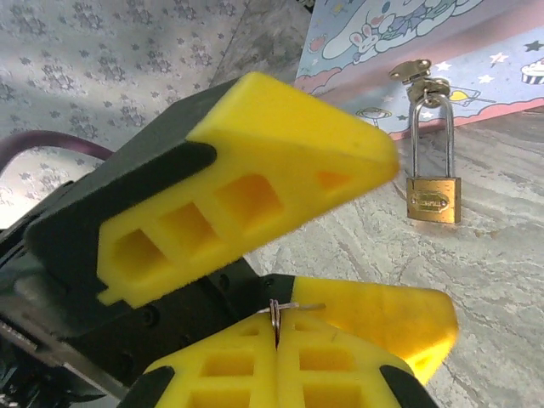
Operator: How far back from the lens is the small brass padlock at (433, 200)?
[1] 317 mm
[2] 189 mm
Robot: [2] 189 mm
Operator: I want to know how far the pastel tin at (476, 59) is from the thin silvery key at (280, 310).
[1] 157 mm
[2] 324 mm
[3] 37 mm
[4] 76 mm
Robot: [1] 157 mm
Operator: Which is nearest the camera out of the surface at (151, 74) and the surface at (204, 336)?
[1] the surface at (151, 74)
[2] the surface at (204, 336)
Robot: [2] the surface at (204, 336)
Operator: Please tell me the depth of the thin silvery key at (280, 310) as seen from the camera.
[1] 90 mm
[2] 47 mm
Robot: [1] 90 mm
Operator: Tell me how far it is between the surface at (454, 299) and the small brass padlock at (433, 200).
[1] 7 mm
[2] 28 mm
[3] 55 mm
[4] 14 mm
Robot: [3] 55 mm
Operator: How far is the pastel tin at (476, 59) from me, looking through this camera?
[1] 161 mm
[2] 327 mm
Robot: [1] 161 mm
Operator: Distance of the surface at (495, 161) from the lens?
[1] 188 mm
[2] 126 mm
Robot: [1] 188 mm
